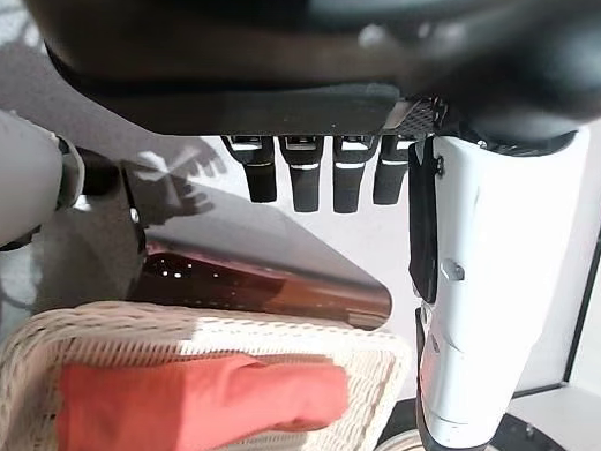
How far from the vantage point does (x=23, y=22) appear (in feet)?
1.710

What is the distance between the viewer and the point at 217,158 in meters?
0.678

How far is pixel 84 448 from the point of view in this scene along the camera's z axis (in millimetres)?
243

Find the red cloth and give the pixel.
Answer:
[194,407]

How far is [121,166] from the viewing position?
601 mm
